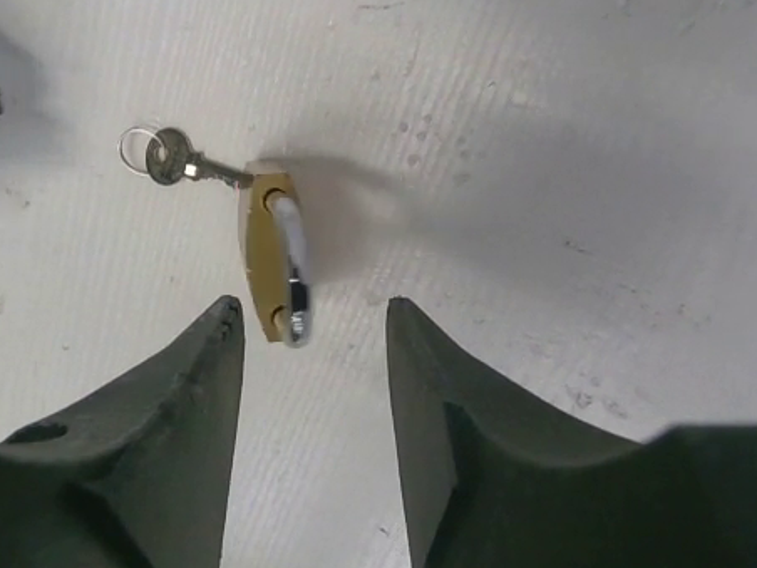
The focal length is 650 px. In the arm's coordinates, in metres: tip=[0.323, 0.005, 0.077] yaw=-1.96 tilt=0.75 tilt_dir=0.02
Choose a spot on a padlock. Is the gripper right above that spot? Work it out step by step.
Padlock: at (270, 206)
Going straight down, the gripper lands at: (387, 250)
Offset right in the picture ~ -0.024 m
Offset up in the picture ~ 0.018 m
Picture right, in the arm's axes = (cos(yaw), sin(yaw)) = (cos(-1.96), sin(-1.96)) = (-0.379, -0.925)
Picture up, in the arm's axes = (-sin(yaw), cos(yaw)) = (0.925, -0.379)
Move = offset right * picture right + offset up * picture up = -0.024 * (-0.379, -0.925) + 0.018 * (0.925, -0.379) = (0.026, 0.015) m
Target = tip + move = (0.323, 0.005) + (0.026, 0.015) = (0.349, 0.020) m
Distance to move = sqrt(0.026**2 + 0.015**2) = 0.030 m
Lined up (within 0.02 m)? 0.030 >= 0.02, so no
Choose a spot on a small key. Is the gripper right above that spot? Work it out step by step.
Small key: at (173, 160)
Going straight down, the gripper lands at: (387, 250)
Offset right in the picture ~ -0.077 m
Offset up in the picture ~ 0.026 m
Picture right, in the arm's axes = (cos(yaw), sin(yaw)) = (cos(-1.96), sin(-1.96)) = (-0.379, -0.925)
Picture up, in the arm's axes = (-sin(yaw), cos(yaw)) = (0.925, -0.379)
Move = offset right * picture right + offset up * picture up = -0.077 * (-0.379, -0.925) + 0.026 * (0.925, -0.379) = (0.053, 0.061) m
Target = tip + move = (0.323, 0.005) + (0.053, 0.061) = (0.376, 0.066) m
Distance to move = sqrt(0.053**2 + 0.061**2) = 0.081 m
Lined up (within 0.02 m)? 0.081 >= 0.02, so no
